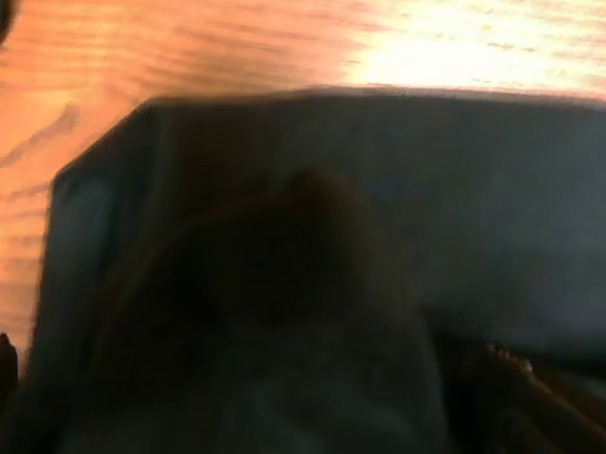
How would the gripper need to translate, in its own coordinates, for its tips to touch the black cloth near (541, 196)? Answer in cm. Reply in plain English.
=> The black cloth near (541, 196) is 8.4 centimeters right, 1.2 centimeters up and 4.9 centimeters forward.
